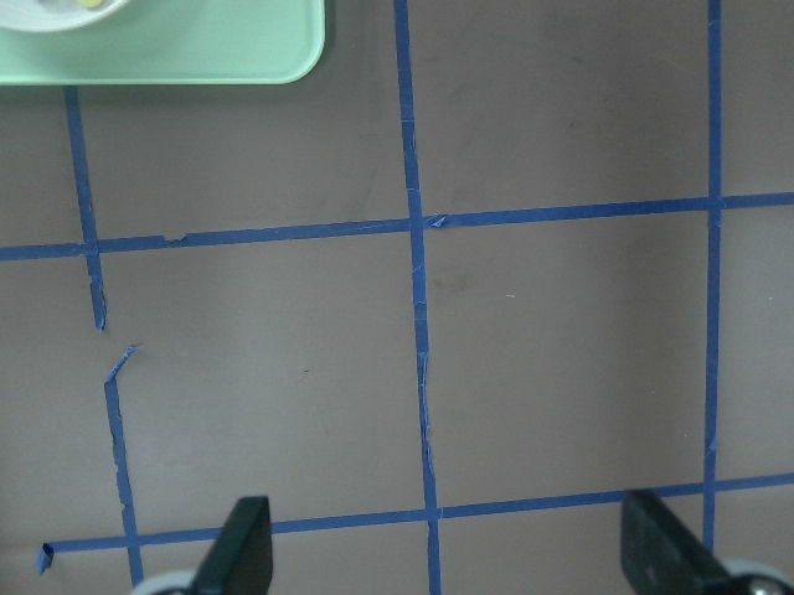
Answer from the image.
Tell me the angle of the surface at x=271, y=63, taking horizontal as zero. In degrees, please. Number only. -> 1
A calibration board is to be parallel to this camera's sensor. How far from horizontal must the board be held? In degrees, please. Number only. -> 8
